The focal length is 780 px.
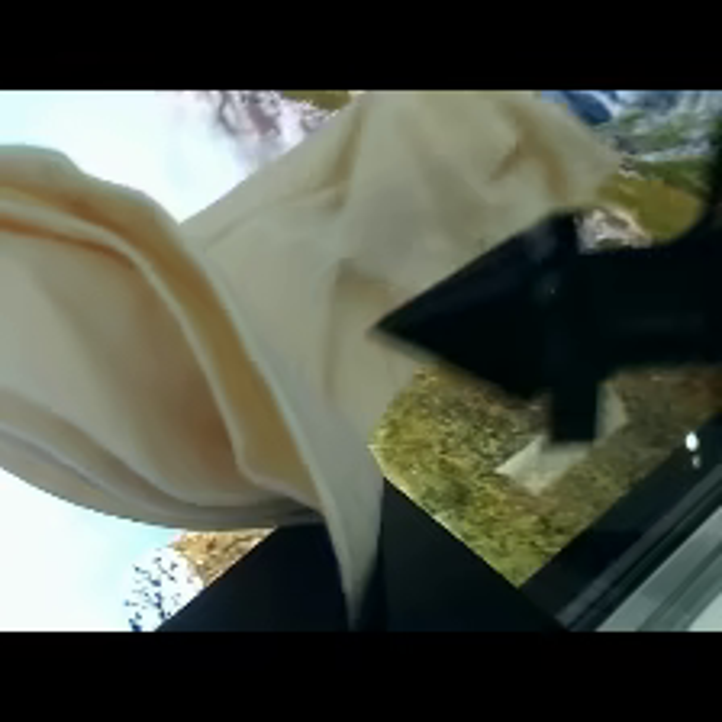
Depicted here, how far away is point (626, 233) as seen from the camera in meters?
0.631

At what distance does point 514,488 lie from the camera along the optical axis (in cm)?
57.4

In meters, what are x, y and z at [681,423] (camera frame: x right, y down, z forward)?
(0.290, 0.042, 0.651)

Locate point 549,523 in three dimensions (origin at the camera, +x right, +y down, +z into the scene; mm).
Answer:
(161, 114, 585)

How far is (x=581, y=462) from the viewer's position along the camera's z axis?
0.605 m

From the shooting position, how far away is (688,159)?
671mm

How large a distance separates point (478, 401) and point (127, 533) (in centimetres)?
26.9

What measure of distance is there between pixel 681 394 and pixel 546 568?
200mm

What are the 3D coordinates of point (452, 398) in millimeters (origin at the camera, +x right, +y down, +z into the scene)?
(84, 18, 562)

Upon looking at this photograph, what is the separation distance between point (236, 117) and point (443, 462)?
0.273 m

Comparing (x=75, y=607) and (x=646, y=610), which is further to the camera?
(x=646, y=610)

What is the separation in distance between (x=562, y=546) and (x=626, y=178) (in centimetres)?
30.5

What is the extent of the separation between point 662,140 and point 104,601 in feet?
1.875

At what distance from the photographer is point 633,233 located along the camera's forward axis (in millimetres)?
634

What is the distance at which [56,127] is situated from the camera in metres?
0.447

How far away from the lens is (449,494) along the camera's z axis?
1.811 ft

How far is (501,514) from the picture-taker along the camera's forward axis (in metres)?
0.567

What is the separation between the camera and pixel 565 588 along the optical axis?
0.585 metres

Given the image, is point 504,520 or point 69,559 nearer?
point 69,559

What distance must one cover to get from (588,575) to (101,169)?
45.3 cm

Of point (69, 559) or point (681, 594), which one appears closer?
point (69, 559)
